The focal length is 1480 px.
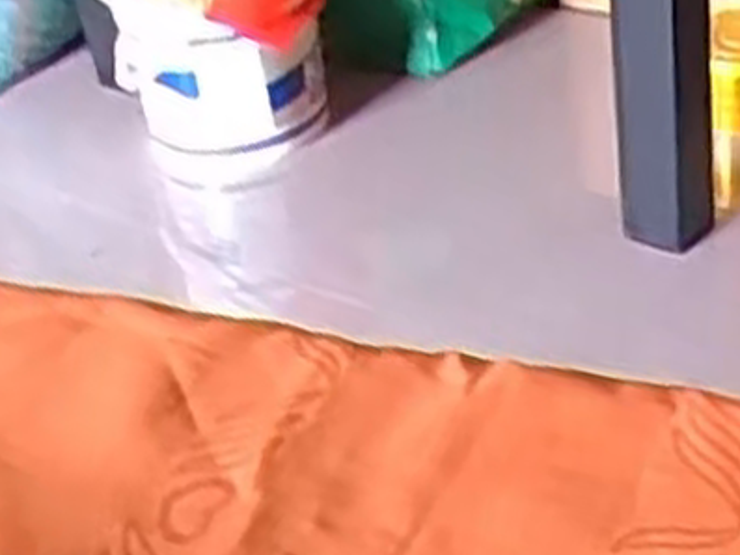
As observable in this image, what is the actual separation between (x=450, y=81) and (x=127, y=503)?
4.624ft

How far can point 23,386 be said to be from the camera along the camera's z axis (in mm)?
637

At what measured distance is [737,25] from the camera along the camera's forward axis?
168.5 centimetres

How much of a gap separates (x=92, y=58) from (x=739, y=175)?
86.7cm

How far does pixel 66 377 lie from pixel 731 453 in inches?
11.12

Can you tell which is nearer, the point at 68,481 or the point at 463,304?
the point at 68,481

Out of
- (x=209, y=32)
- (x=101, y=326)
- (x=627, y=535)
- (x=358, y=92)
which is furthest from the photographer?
(x=358, y=92)

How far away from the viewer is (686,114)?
57.28 inches

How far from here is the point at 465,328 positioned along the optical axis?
1931 millimetres

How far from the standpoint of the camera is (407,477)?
55.0 centimetres

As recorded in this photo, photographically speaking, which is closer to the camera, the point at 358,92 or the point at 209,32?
the point at 209,32

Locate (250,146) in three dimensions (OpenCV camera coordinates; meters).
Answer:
(-0.141, -0.155, 1.773)

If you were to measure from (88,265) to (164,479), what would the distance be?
1.291m

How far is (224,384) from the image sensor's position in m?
0.614

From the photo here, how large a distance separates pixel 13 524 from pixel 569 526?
0.212 metres

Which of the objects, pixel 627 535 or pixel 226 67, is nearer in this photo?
pixel 627 535

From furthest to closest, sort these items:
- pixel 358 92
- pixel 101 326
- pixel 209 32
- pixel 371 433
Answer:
pixel 358 92 > pixel 209 32 > pixel 101 326 > pixel 371 433

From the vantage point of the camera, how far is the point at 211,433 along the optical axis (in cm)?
59.4

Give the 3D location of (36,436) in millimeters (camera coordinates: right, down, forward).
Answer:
(-136, 65, 607)

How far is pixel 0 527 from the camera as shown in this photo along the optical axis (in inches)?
22.26

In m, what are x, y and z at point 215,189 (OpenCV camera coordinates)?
(-0.185, -0.106, 1.795)

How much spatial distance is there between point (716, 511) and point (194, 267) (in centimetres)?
140.5

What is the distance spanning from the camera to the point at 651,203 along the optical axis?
1546mm
